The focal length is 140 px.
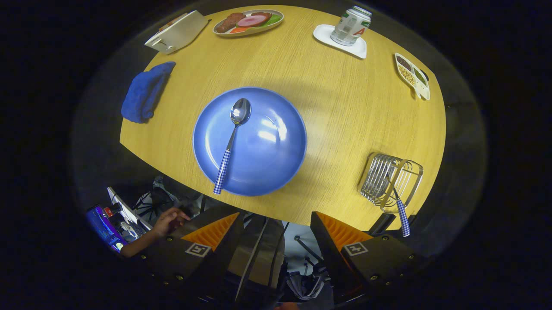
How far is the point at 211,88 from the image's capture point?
0.232 m

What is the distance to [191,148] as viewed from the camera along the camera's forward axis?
260 millimetres

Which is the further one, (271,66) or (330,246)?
(271,66)

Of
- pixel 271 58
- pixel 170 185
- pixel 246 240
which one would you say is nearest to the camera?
pixel 271 58

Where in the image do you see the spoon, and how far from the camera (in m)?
[232,138], 0.229 m

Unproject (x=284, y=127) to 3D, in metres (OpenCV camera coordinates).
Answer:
(0.009, -0.064, 0.232)

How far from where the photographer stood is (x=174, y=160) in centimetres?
26.8

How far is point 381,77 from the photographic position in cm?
20.4

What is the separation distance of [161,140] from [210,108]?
185 mm

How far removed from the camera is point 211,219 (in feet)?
1.228

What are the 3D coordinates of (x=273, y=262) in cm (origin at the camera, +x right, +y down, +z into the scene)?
(-1.5, 28.9, 26.2)

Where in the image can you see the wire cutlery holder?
(390, 183)

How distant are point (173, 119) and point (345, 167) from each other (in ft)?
1.297

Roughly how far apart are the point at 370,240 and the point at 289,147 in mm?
198

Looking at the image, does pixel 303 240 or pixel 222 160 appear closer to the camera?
pixel 222 160

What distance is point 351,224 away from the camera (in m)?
0.279

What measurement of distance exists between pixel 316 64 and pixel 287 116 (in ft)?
0.498

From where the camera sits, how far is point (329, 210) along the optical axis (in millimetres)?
273

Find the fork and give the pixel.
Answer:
(401, 211)

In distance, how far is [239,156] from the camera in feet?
0.812

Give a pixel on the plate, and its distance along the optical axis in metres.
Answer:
(267, 163), 0.248 metres
